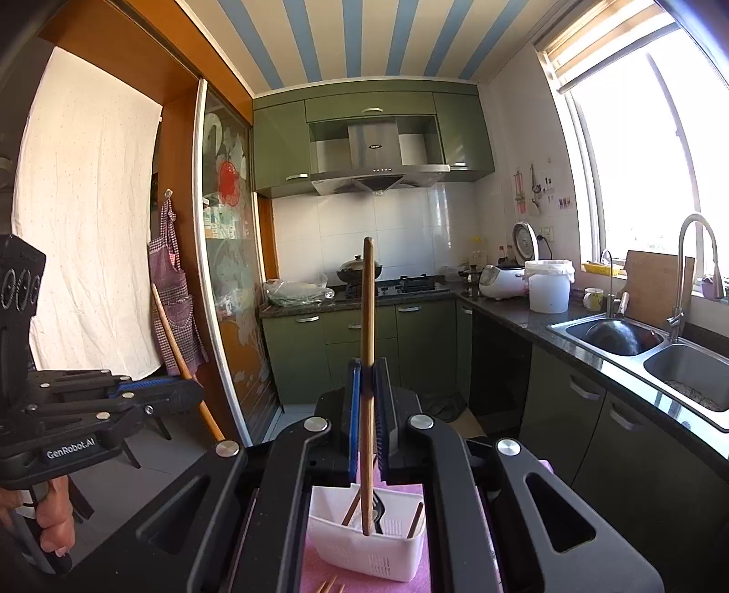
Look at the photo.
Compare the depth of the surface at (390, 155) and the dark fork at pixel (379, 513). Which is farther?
The surface at (390, 155).

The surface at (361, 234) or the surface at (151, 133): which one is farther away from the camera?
The surface at (361, 234).

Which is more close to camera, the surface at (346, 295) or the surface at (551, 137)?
The surface at (551, 137).

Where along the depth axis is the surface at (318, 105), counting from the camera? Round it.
Roughly 1.6 metres.

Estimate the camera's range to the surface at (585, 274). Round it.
Roughly 1.1 metres.

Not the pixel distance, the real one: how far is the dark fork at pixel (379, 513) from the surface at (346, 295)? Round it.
Roughly 1.7 metres.

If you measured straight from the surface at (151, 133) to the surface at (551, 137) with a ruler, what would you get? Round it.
Roughly 2.2 metres.

